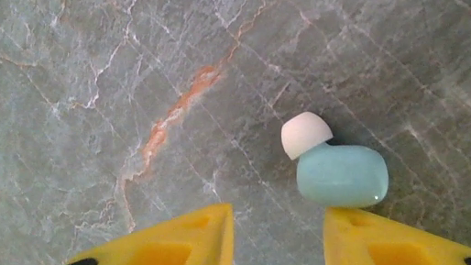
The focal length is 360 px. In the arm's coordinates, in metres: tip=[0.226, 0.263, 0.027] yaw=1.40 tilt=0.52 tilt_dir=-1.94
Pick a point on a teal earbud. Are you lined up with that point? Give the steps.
Teal earbud: pixel (343, 175)
Spot straight below the gripper: (297, 197)
Offset right in the image ≈ 0.015 m
Offset up in the image ≈ 0.017 m
Image right, in the arm's axes = (cos(yaw), sin(yaw)) = (cos(1.40), sin(1.40)) = (0.170, 0.985)
Image up, in the arm's axes = (-sin(yaw), cos(yaw)) = (-0.985, 0.170)
Move = offset right × image right + offset up × image up = 0.015 × (0.170, 0.985) + 0.017 × (-0.985, 0.170) = (-0.014, 0.018) m
Target = tip + move = (0.226, 0.263) + (-0.014, 0.018) = (0.212, 0.281) m
Distance to move = √((-0.014)² + 0.018²) = 0.023 m
Lined up (within 0.02 m)? 0.023 ≥ 0.02, so no
